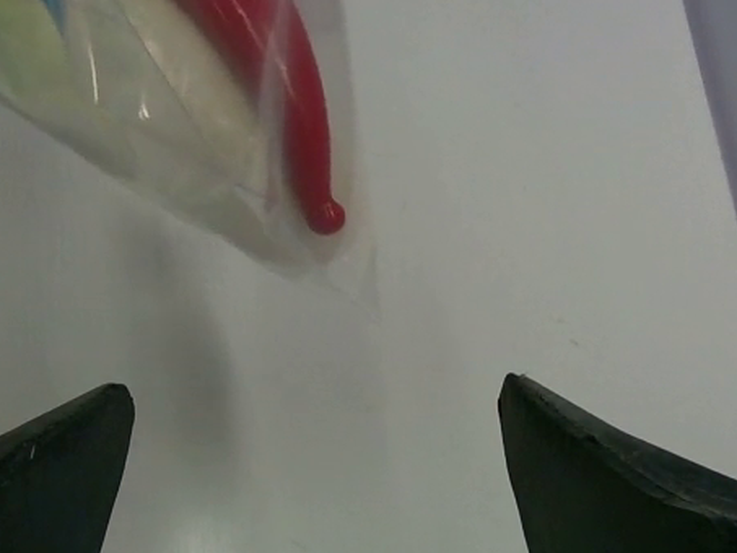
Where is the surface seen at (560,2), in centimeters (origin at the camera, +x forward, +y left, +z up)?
(54.2, -15.6, 22.3)

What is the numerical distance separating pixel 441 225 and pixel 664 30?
1.022ft

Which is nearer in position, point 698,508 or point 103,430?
point 698,508

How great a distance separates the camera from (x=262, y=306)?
0.38 m

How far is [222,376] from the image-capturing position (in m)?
0.35

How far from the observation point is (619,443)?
0.339ft

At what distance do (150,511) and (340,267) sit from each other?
17.8 centimetres

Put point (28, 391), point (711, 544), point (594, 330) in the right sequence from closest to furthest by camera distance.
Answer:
point (711, 544), point (28, 391), point (594, 330)

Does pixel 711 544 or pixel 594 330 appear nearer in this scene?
pixel 711 544

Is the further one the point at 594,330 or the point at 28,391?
the point at 594,330

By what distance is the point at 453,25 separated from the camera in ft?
1.61

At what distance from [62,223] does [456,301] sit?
24.3cm

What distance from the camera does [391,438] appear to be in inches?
15.04

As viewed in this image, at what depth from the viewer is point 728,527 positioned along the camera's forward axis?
0.07 m

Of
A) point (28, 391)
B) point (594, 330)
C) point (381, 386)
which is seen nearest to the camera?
point (28, 391)

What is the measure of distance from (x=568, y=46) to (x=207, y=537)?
45.2cm

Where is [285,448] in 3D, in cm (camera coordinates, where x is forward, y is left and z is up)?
(35.6, 4.7, -9.7)

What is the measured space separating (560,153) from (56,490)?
0.46 metres

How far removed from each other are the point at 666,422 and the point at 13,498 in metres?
0.46

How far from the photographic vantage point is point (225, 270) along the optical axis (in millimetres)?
372

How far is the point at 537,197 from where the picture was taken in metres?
0.47

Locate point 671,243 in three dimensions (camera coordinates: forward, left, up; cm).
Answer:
(51.4, -23.6, 2.6)

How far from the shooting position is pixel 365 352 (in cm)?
39.1
